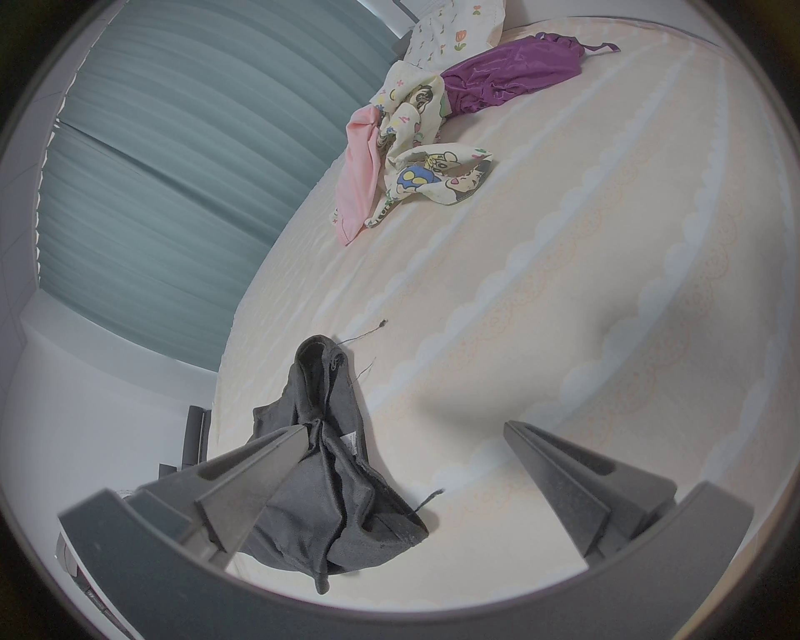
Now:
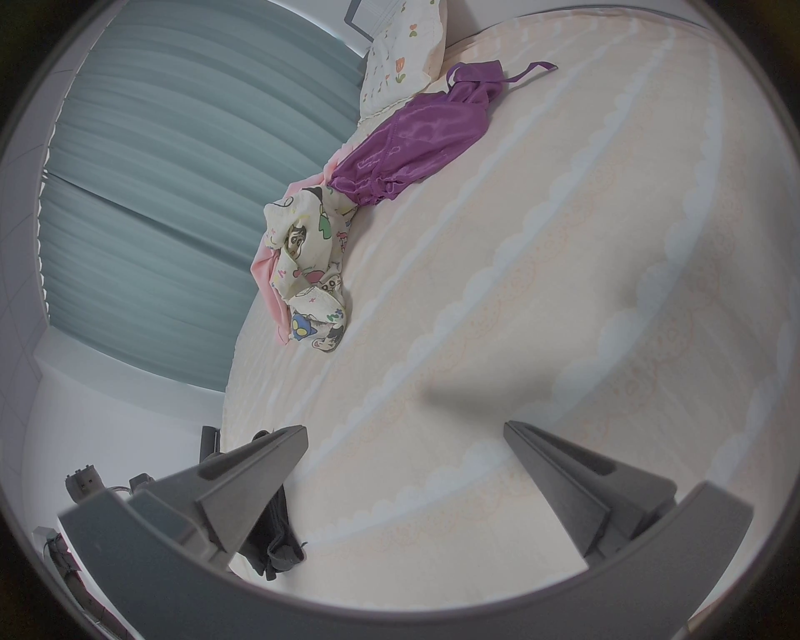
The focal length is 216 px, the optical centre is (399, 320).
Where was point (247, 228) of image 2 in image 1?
[261, 190]
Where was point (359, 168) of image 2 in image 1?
[475, 71]
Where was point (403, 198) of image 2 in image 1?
[514, 101]
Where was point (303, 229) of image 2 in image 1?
[430, 91]
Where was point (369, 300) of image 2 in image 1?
[517, 148]
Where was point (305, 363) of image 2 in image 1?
[407, 232]
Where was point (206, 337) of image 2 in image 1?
[202, 308]
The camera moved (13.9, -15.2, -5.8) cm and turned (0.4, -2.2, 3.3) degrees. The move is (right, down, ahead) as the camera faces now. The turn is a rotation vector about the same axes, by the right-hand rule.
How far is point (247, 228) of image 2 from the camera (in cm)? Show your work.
Match in image 1: (261, 190)
Lens distortion: too large to triangulate
Estimated depth ≈ 122.8 cm
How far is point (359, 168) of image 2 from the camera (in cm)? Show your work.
Match in image 1: (475, 71)
Lens distortion: too large to triangulate
Estimated depth ≈ 23.2 cm
